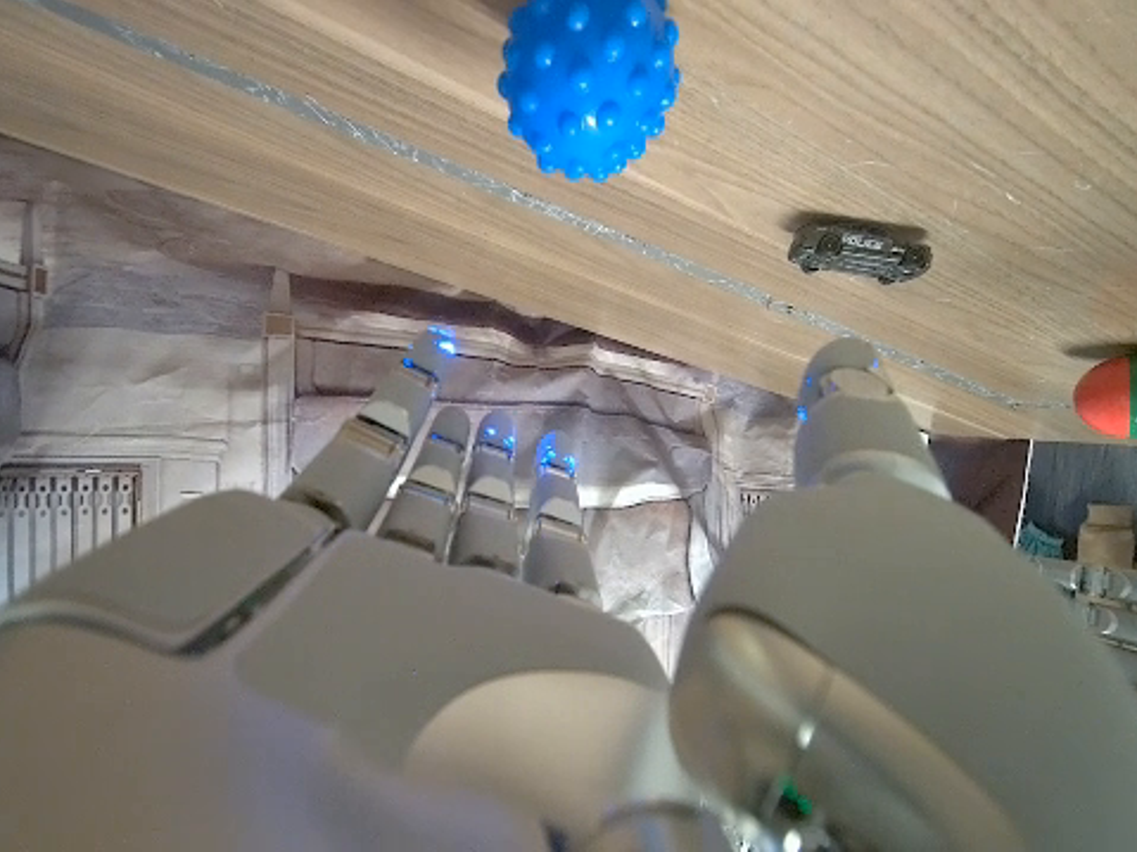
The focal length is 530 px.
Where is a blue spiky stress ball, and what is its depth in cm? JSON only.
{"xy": [592, 77], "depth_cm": 16.6}
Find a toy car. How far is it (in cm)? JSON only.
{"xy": [850, 248], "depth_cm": 30.0}
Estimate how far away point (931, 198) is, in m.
0.27
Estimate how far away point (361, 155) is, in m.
0.35
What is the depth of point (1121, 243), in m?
0.27
